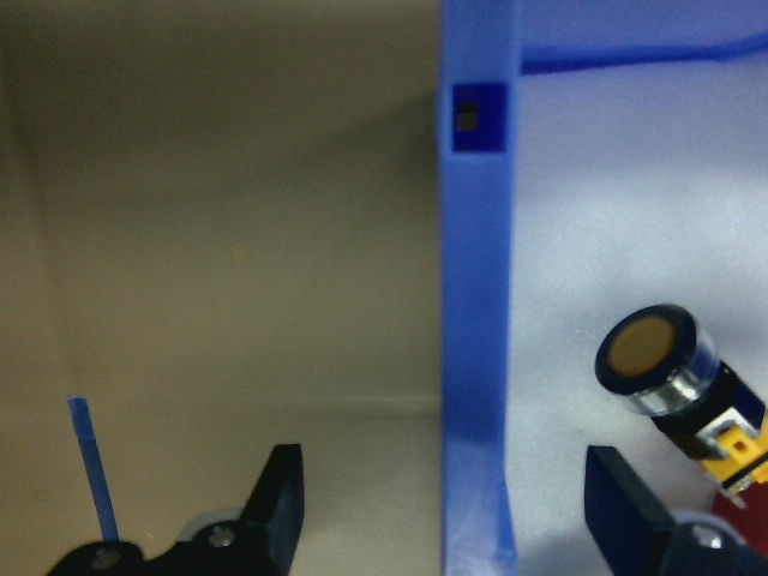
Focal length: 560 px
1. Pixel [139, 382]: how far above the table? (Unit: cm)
0.0 centimeters
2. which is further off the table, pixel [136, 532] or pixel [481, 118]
pixel [481, 118]
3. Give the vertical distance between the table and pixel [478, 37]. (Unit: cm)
13.4 centimeters
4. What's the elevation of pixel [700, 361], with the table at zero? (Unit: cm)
6.0 centimeters
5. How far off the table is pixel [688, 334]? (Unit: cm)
5.6 centimeters
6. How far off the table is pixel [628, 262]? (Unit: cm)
1.5 centimeters
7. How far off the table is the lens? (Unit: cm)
22.5 centimeters
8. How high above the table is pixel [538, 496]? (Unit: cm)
1.6 centimeters
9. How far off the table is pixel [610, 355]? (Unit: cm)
4.3 centimeters
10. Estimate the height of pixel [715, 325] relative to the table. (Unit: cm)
1.6 centimeters
